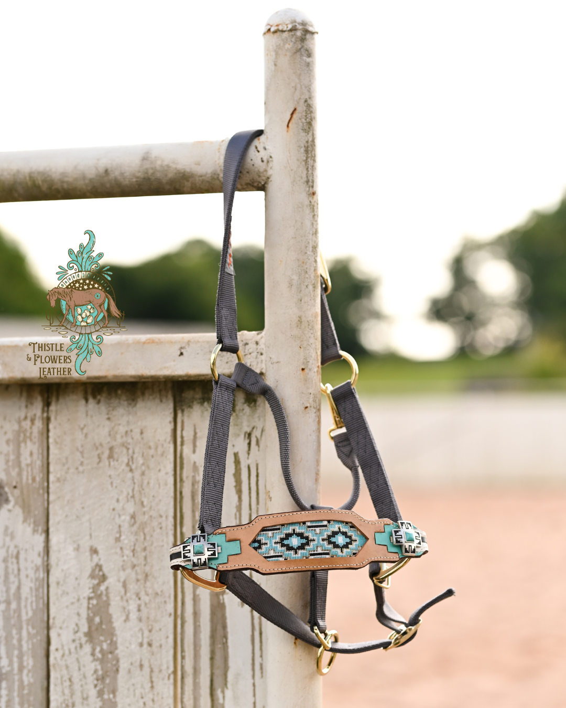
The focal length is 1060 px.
Prompt: What's the span of the horse halter along its longest direction (metres)?
Response: roughly 0.600 metres

Prompt: How wide is the horse halter, so I know how far to open the claw (metres)?
Response: roughly 0.257 metres

